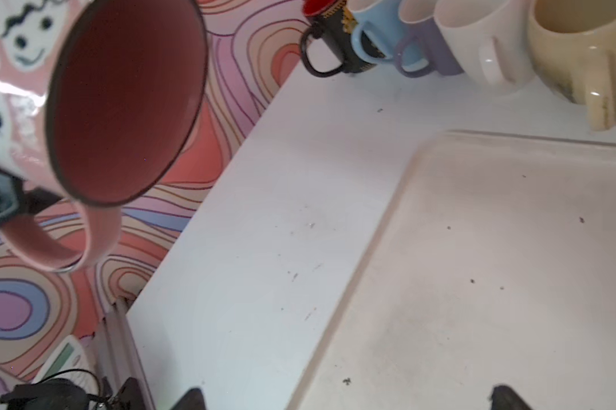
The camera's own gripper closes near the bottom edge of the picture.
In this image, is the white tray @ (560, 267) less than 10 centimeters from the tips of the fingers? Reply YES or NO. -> NO
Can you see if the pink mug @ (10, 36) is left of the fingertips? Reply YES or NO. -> YES
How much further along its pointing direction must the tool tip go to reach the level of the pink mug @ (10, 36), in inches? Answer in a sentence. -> The fingertips would draw level with the pink mug @ (10, 36) after a forward move of 2.3 inches.
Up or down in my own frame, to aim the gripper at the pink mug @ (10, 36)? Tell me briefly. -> You'd move up.
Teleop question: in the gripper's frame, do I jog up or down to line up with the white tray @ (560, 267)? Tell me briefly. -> The gripper should go down.
